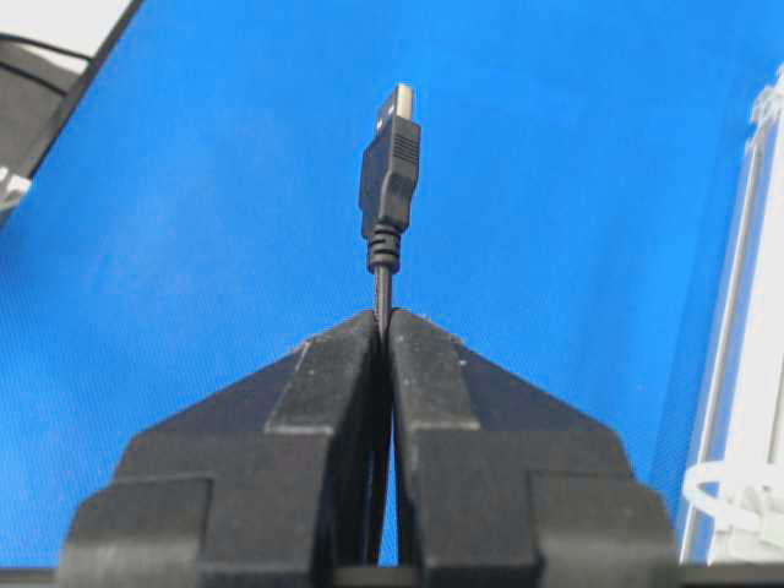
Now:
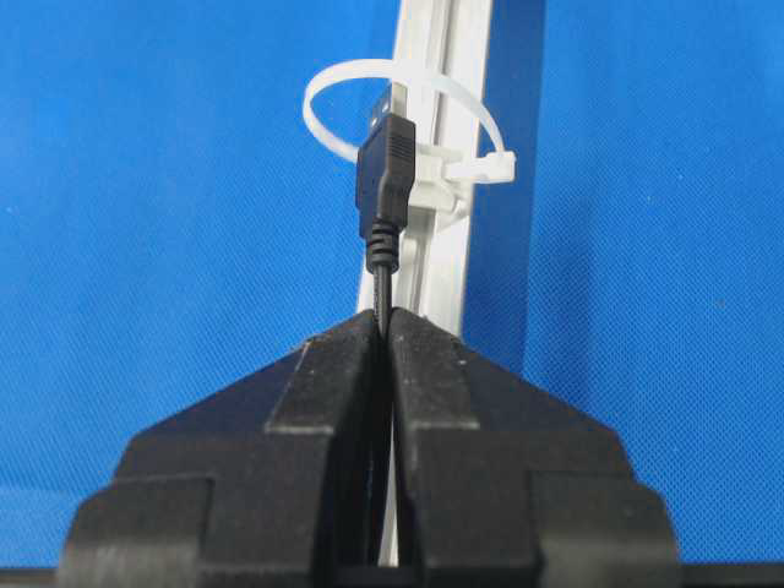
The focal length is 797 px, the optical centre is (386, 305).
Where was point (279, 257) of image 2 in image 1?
hidden
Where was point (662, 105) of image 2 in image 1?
out of view
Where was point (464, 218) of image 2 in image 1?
out of view
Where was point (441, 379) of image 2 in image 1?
on the gripper
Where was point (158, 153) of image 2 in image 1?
hidden
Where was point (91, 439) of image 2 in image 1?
out of view
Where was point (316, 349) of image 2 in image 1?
on the gripper
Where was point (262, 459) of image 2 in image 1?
on the gripper
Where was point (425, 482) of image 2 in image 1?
on the gripper
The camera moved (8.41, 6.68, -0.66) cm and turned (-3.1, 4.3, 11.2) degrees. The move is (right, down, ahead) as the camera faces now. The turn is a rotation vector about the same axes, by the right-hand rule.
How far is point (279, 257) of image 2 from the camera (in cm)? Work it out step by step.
In image 1: hidden, so can't triangulate
Depth by eye ~ 25.1 cm
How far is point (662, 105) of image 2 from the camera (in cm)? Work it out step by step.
In image 1: out of view, so can't triangulate
Depth by eye ~ 28.0 cm
